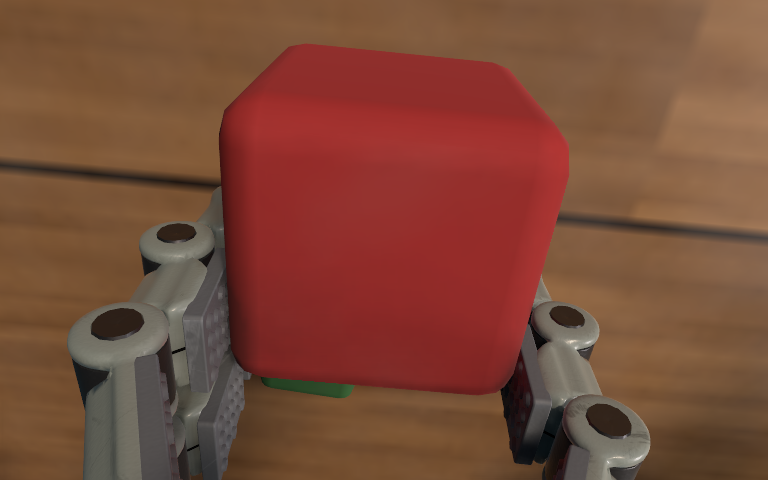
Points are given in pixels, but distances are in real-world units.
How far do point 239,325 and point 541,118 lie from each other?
0.217ft

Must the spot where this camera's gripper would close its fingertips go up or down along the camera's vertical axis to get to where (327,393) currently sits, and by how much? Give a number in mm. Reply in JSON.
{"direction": "down", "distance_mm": 77}

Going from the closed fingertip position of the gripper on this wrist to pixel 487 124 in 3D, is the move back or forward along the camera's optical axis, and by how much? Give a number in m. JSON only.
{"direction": "back", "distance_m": 0.059}

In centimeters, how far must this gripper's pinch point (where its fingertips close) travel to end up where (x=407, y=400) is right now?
26.2

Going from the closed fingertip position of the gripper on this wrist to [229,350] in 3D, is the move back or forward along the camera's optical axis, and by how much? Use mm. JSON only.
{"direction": "back", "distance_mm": 22}

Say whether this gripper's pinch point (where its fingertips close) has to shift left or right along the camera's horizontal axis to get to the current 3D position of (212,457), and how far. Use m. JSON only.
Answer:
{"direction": "left", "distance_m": 0.033}

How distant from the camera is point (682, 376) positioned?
0.369 meters

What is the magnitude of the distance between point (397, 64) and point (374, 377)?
6.5 centimetres

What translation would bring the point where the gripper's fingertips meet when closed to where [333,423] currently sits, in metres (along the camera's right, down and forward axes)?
(-0.035, 0.124, 0.254)

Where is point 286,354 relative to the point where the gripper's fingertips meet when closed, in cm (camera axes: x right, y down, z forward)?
(-1.7, 1.1, -4.1)

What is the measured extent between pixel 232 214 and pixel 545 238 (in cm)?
5.4

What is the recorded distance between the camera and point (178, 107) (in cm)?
28.5

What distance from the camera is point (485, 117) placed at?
0.287ft

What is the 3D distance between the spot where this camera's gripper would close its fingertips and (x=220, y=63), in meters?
0.182

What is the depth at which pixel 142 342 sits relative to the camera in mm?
84

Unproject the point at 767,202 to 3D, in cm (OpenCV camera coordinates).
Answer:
(21.6, -2.1, 30.4)

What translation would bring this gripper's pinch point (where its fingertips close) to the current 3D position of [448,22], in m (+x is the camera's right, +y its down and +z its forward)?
(0.033, -0.116, 0.116)

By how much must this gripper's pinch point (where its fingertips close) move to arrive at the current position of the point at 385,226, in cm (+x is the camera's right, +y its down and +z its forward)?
(0.2, -1.3, -5.5)

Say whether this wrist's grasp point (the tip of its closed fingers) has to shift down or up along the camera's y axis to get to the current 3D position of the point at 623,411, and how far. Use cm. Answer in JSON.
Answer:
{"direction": "down", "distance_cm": 2.0}

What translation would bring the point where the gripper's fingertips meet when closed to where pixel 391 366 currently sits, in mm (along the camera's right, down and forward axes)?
(3, 13, -40)
